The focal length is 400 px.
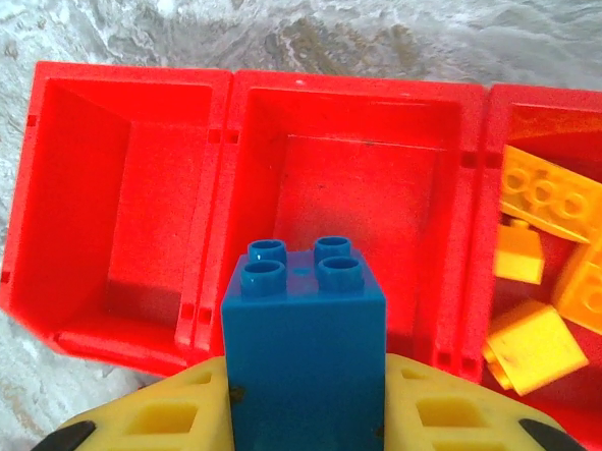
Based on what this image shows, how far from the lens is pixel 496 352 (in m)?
0.207

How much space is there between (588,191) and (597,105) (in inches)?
2.44

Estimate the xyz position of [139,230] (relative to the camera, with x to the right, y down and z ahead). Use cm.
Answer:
(-11.9, 0.4, 29.0)

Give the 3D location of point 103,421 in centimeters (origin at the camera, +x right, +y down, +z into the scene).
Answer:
(-3.2, 3.2, 6.4)

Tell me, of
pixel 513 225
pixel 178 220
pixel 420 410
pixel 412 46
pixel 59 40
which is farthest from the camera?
pixel 59 40

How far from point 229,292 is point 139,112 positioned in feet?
0.739

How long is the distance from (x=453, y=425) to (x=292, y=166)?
0.706 ft

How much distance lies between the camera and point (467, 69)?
253 mm

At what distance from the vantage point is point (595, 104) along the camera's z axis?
16.6 cm

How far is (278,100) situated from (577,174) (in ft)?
0.535

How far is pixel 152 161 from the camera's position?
11.47 inches

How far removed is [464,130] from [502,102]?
0.020 meters

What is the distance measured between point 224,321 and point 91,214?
232 millimetres

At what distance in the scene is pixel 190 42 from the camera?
294 millimetres

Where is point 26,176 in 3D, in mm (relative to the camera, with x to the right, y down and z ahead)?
(-154, -27, 221)

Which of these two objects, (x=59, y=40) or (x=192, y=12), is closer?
(x=192, y=12)

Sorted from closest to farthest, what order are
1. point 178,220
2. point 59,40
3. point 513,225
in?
point 513,225 < point 178,220 < point 59,40

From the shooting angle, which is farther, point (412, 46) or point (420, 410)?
point (412, 46)

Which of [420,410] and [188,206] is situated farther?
[188,206]

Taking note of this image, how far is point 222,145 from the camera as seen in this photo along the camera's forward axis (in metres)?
0.199

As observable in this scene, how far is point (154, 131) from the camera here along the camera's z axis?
29.1 centimetres

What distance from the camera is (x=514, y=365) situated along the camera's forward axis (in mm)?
205

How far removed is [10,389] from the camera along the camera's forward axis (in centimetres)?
30.7
